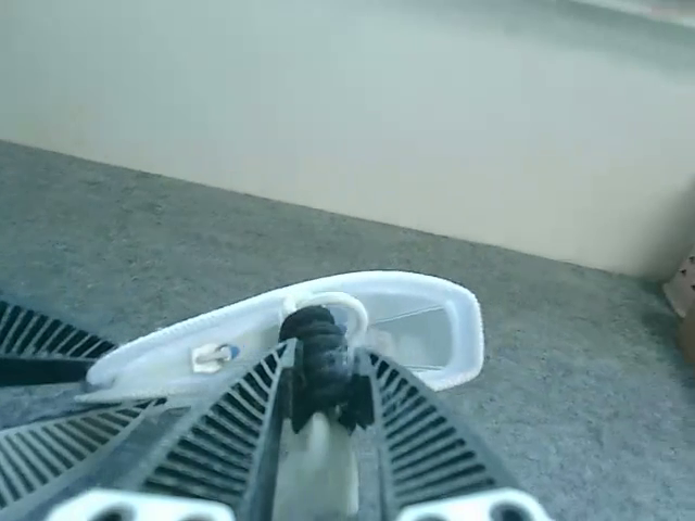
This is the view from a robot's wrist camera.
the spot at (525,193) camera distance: 537 millimeters.
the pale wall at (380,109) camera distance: 488 millimeters.
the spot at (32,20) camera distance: 453 millimeters.
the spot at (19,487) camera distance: 128 millimeters.
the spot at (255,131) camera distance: 503 millimeters.
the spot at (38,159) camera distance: 522 millimeters.
